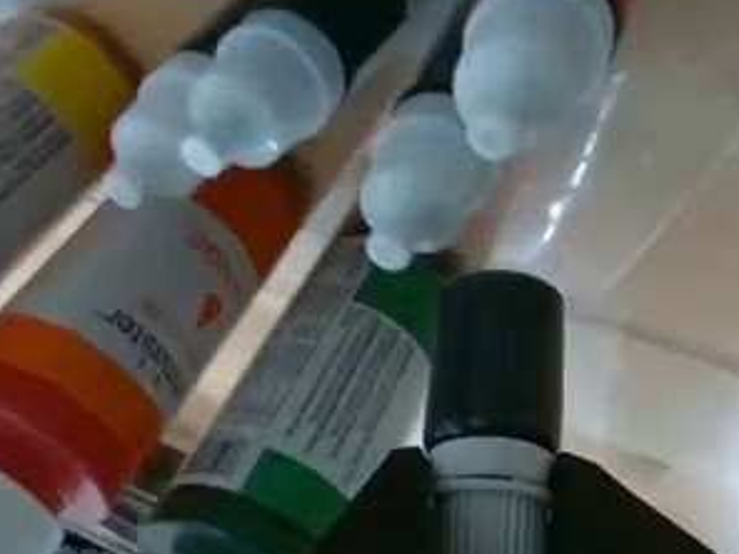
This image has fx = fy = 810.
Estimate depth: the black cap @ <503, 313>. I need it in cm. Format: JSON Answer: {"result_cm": 10.6}
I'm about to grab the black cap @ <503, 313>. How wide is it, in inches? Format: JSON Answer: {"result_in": 0.7}
